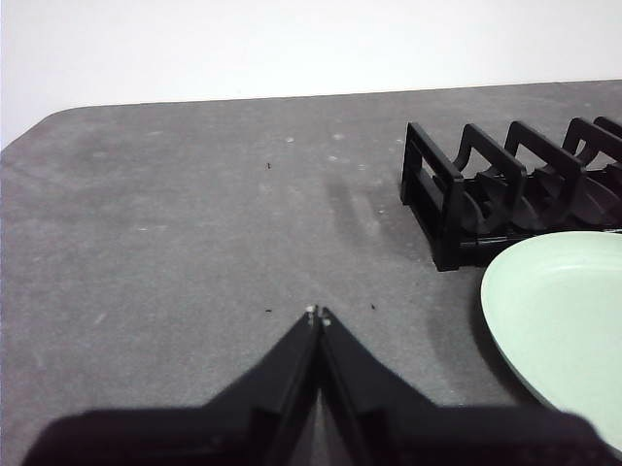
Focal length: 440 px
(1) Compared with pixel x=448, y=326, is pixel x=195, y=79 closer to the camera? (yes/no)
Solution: No
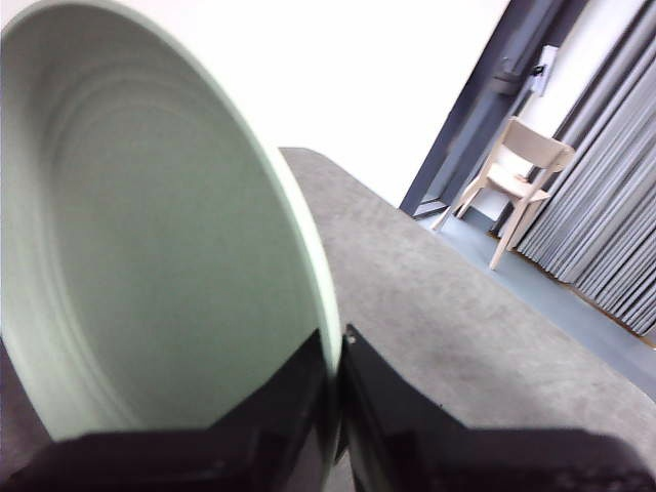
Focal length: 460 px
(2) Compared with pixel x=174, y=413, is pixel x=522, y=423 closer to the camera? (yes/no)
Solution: No
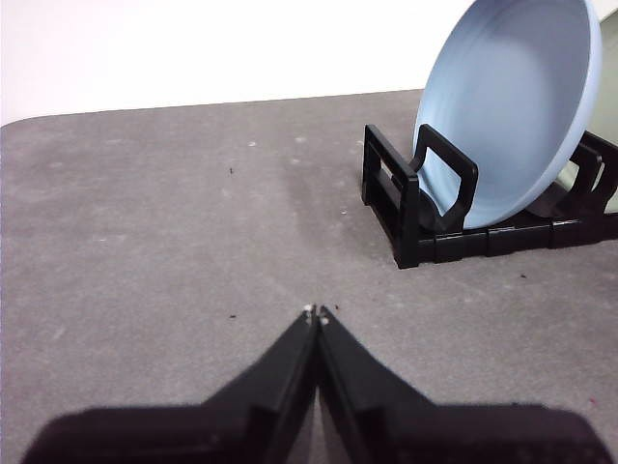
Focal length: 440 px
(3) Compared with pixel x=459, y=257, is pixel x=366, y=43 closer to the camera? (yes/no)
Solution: No
